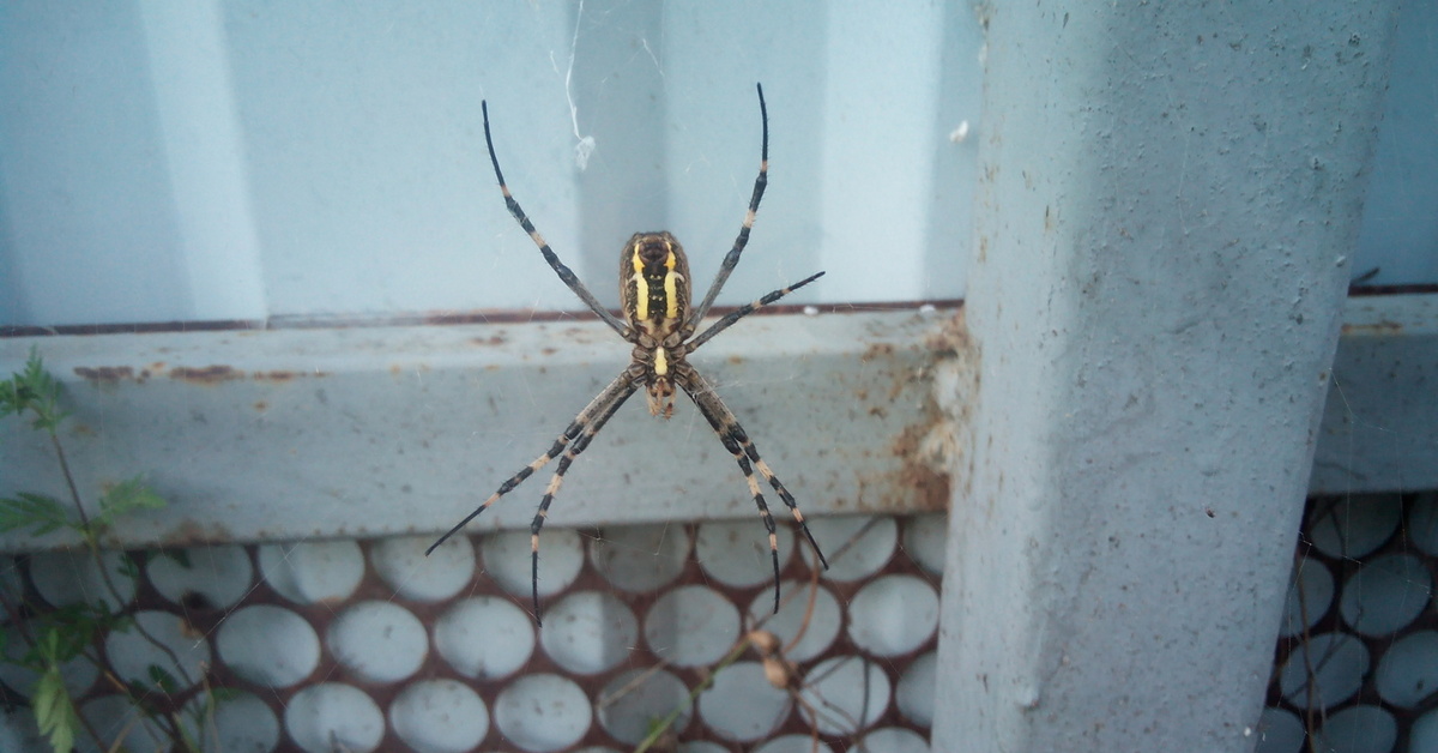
Query: What is the depth value of the spider near x=653, y=357?
Result: 89 mm
